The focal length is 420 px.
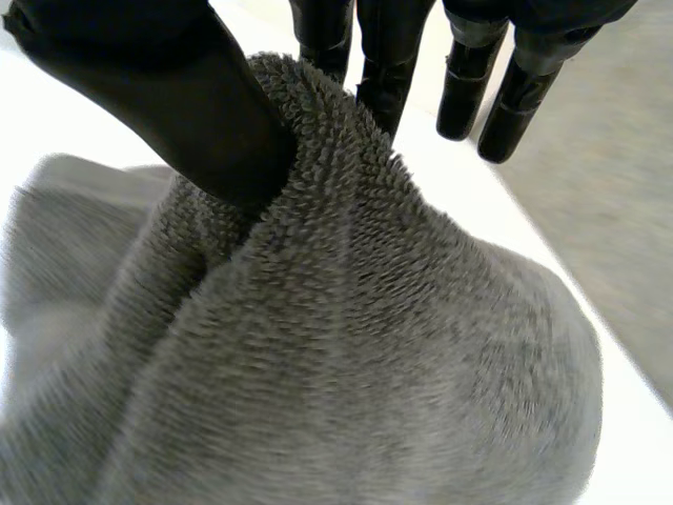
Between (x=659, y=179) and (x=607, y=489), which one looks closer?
(x=607, y=489)

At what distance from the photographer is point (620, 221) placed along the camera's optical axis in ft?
2.091

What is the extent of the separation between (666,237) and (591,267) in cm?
10.6

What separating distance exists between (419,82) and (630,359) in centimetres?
58.2

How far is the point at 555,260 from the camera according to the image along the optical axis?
68.8cm

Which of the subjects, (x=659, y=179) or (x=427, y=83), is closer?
(x=659, y=179)

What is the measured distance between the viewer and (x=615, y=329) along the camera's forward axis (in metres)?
0.611

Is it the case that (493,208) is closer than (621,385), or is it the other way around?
(621,385)

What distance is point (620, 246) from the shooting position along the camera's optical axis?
2.066 ft

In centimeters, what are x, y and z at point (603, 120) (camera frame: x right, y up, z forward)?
(45.7, 21.7, 69.3)

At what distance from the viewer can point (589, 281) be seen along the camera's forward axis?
65.7 centimetres

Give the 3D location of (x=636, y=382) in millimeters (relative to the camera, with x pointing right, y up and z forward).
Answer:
(400, -176, 540)

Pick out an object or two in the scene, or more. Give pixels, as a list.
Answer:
- towel [348, 348]

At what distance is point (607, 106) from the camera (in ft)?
2.269

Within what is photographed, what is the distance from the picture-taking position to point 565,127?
74.5 cm

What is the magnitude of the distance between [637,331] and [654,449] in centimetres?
20.0

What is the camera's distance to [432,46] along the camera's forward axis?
74.5cm

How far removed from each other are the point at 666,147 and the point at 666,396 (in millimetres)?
356
